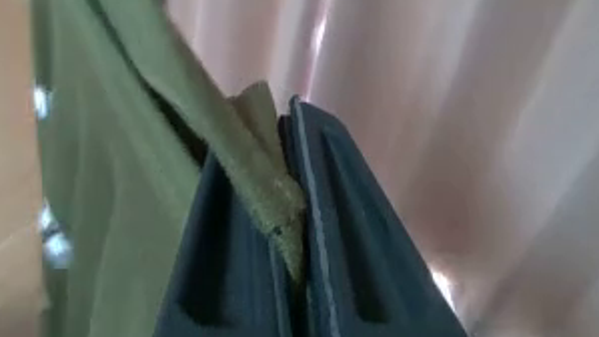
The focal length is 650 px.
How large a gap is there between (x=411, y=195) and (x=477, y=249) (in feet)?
0.378

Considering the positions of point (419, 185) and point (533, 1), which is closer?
point (533, 1)

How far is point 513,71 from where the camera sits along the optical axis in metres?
0.718

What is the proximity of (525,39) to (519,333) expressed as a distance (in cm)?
46.9

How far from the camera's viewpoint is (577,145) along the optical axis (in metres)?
0.737

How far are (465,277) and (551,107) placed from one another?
339mm

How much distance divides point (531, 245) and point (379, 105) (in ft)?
0.860

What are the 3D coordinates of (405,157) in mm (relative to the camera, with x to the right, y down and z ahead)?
(141, -15, 905)

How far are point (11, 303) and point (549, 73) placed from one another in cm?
80.4

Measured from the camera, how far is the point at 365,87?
2.817ft

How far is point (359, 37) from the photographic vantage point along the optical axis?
0.807 meters

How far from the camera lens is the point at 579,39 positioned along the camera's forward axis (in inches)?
25.87

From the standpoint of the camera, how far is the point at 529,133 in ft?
2.512

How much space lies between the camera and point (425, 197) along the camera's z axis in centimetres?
92.5

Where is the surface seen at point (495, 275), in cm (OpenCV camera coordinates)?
(26.8, 14.8, 94.0)

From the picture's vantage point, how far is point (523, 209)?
842 millimetres

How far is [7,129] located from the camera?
1174mm

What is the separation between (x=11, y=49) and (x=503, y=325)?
1.064 meters

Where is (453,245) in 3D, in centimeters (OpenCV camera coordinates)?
(21.5, 10.9, 95.5)
